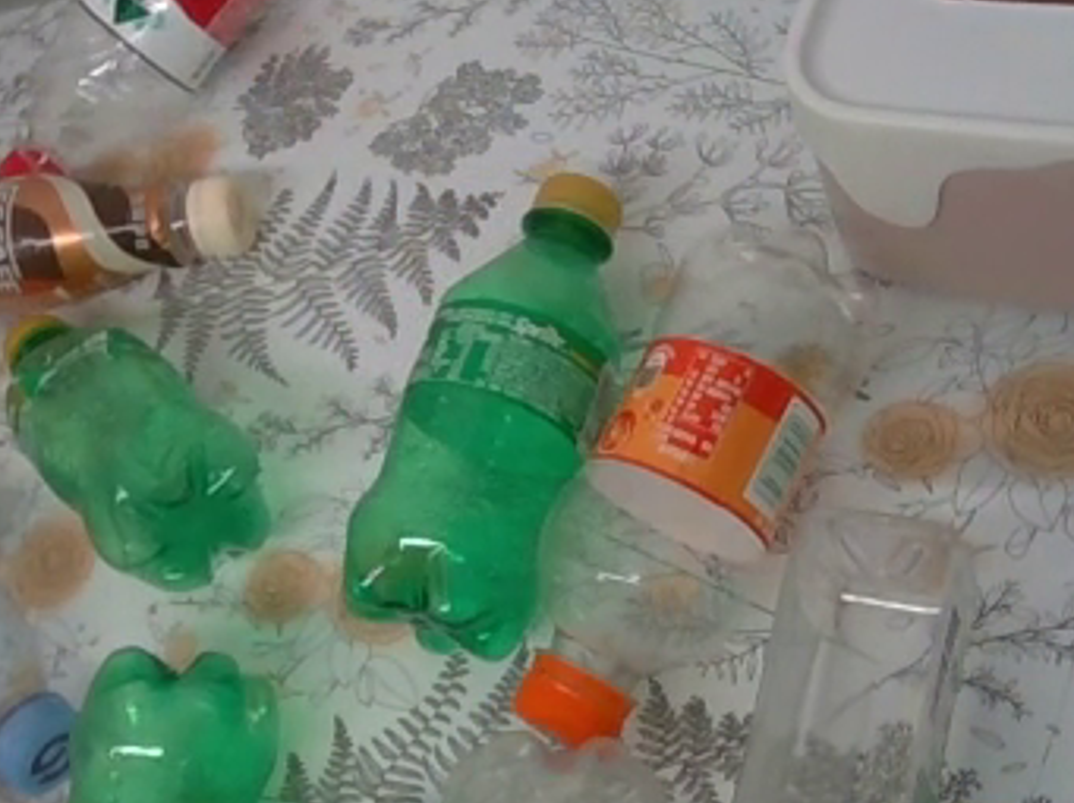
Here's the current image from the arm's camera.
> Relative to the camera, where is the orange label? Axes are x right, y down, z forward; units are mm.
(56, -1, 336)
